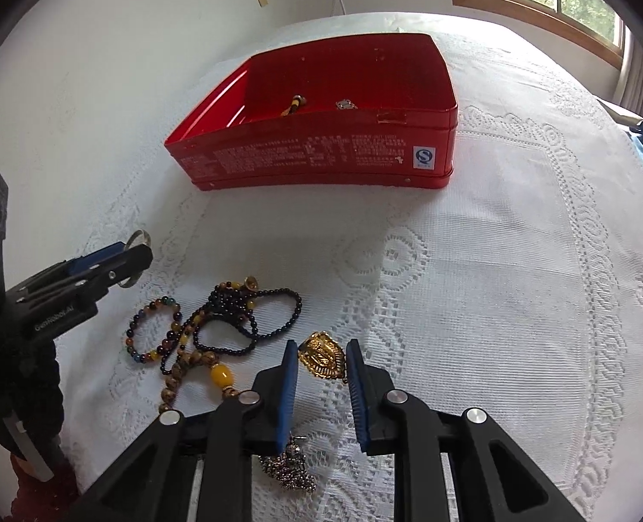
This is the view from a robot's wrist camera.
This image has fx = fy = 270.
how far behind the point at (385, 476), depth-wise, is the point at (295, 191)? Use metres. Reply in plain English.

Just about 0.111 metres.

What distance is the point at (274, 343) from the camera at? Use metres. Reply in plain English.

It's 0.153 metres away.

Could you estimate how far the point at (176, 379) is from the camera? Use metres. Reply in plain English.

Close to 0.152 metres.

